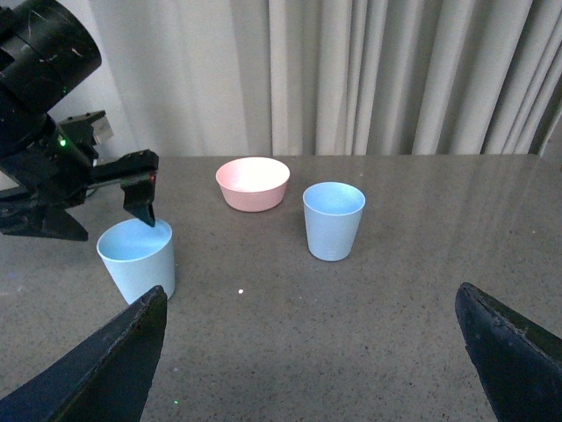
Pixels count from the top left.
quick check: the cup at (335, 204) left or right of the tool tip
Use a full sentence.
The side of the gripper that the cup at (335, 204) is on is the right.
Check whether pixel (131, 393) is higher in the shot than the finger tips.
No.
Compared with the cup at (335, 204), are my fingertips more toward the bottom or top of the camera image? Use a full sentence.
The fingertips are closer to the bottom edge than the cup at (335, 204).
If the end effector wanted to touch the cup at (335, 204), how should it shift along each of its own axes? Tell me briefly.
You'd move 6.4 cm right, 15.5 cm down and 34.2 cm forward.
